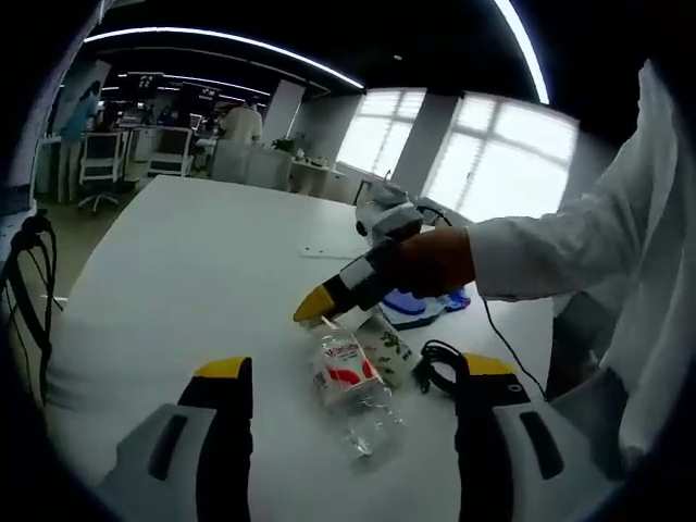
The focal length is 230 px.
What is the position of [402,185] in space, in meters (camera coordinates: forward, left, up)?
(3.237, -0.722, 1.091)

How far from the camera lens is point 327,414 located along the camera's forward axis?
0.194 m

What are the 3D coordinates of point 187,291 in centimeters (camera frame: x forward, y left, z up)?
(25.9, 23.5, -4.7)

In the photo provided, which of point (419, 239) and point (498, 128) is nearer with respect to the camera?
point (419, 239)

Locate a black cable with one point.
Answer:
[437, 364]

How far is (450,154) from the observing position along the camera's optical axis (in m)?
2.676

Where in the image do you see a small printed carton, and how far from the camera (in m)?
(388, 346), 0.249 m

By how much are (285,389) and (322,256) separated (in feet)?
1.176

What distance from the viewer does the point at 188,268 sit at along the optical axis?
11.86 inches

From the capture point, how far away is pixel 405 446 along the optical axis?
17.8cm

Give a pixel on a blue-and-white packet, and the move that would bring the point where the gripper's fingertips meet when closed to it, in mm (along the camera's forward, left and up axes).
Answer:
[419, 307], offset (326, -136, -49)

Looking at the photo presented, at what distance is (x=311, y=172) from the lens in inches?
146.10

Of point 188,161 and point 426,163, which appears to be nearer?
point 188,161

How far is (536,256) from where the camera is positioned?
18.6 centimetres

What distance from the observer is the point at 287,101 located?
467.3 centimetres

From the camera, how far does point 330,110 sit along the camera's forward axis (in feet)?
16.047

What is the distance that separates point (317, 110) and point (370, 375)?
6767mm

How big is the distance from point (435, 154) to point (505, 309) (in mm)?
2724

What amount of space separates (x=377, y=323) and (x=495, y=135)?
302.5cm

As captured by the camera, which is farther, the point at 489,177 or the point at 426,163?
the point at 426,163

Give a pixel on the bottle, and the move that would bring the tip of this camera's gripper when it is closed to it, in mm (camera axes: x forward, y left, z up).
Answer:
(350, 386), offset (57, 1, -63)
